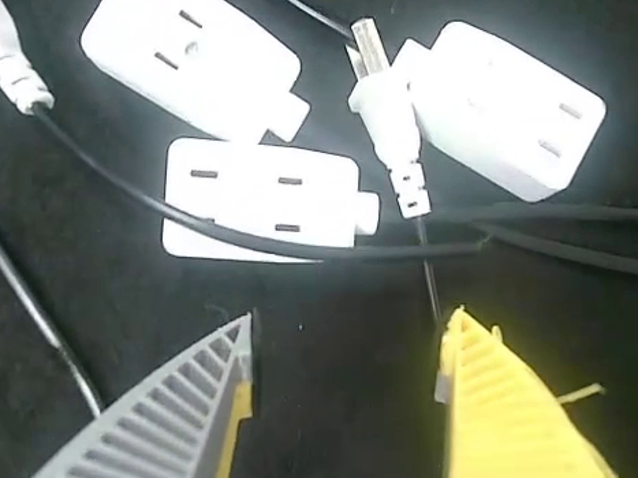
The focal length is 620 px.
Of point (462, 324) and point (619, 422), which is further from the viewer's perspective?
point (619, 422)

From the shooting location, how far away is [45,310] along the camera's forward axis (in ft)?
0.544

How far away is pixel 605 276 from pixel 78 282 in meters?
0.147

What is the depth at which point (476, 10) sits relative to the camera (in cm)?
17.4

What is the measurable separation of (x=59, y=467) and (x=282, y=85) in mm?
100

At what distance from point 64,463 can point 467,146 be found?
11.9 cm

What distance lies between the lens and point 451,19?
173 millimetres

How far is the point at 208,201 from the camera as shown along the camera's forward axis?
0.149 meters

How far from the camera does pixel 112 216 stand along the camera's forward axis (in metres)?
0.167

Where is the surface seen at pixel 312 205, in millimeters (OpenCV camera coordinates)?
(-2, -8, 153)

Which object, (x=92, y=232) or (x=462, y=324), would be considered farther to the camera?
(x=92, y=232)

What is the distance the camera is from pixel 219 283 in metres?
0.169

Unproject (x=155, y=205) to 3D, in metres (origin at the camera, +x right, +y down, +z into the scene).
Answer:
(-0.039, -0.008, 0.146)

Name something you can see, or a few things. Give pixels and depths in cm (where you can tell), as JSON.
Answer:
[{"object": "white two-prong plug", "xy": [384, 111], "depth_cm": 15.5}, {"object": "black cord", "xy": [314, 251]}, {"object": "flat white outlet socket", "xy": [261, 193], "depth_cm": 15.1}]

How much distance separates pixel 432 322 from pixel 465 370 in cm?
5.8

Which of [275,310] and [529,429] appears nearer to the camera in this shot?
[529,429]

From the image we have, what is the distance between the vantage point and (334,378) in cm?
17.2

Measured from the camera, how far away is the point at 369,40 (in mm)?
153
